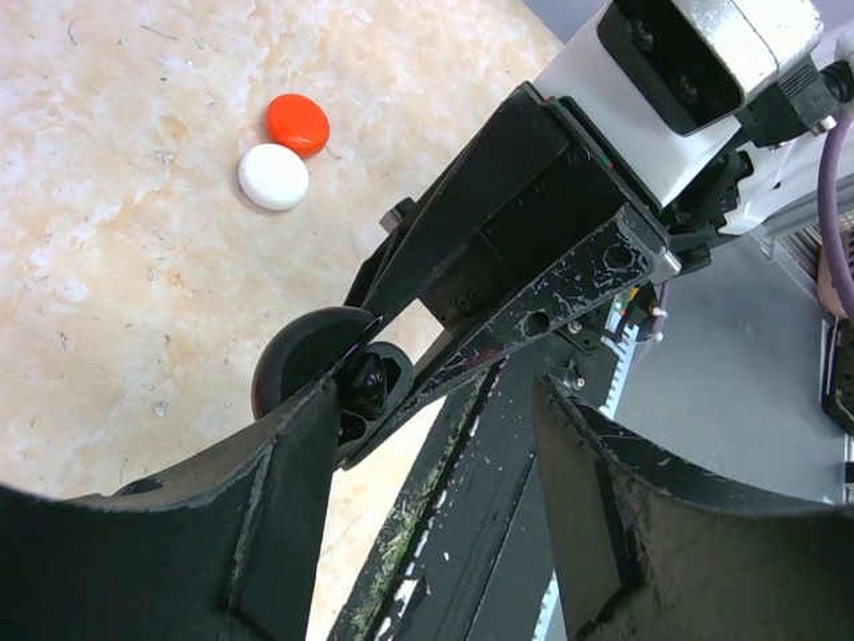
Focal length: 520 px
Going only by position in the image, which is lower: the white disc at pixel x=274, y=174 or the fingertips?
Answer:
the fingertips
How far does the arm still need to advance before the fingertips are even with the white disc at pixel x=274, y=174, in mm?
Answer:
about 235 millimeters
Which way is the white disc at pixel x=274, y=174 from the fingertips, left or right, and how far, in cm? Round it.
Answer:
12 centimeters left
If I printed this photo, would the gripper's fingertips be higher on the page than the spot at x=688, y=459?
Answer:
yes
